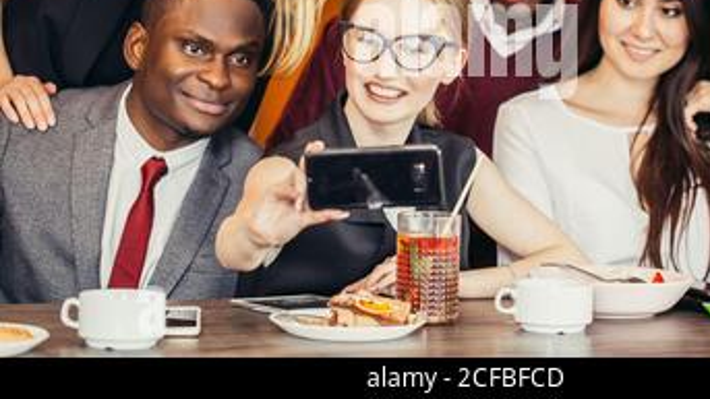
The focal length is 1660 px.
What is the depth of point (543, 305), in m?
2.613
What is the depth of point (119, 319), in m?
2.402
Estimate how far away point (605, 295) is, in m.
2.793
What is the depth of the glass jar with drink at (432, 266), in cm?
276.8
